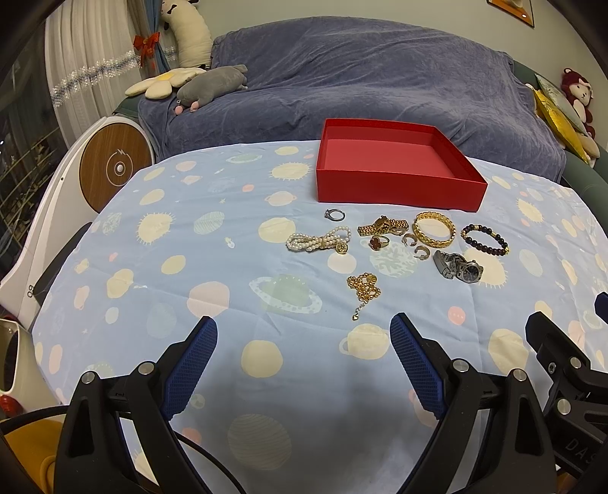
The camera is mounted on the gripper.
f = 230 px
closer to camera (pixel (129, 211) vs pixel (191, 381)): Pixel (191, 381).
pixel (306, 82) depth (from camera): 99.7 centimetres.
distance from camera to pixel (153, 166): 45.2 centimetres.
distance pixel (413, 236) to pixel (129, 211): 44.8 centimetres.
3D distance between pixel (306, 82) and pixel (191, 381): 133.3 centimetres.
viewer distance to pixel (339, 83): 94.9 centimetres.
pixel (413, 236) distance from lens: 25.2 centimetres.
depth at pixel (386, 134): 42.9 centimetres.
